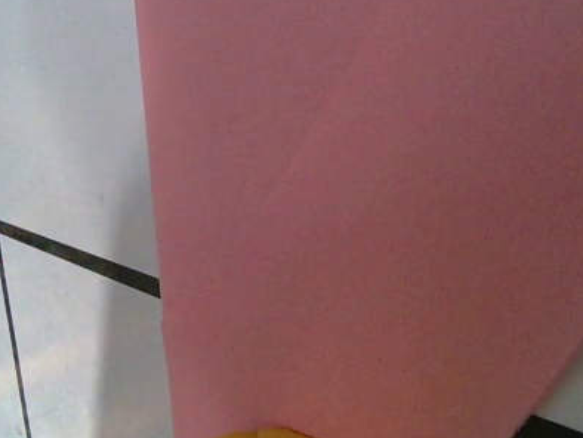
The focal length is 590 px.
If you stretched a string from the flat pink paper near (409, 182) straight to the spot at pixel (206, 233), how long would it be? approximately 4 cm
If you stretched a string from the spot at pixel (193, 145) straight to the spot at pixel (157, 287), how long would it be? approximately 3 cm
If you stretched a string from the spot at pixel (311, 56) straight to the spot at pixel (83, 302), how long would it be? approximately 9 cm
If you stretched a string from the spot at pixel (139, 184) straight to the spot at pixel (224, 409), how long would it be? approximately 4 cm
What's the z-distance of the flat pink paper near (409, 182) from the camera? approximately 7 cm
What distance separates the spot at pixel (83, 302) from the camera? approximately 13 cm
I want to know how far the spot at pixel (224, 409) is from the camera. approximately 10 cm
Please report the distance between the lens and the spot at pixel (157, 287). approximately 11 cm
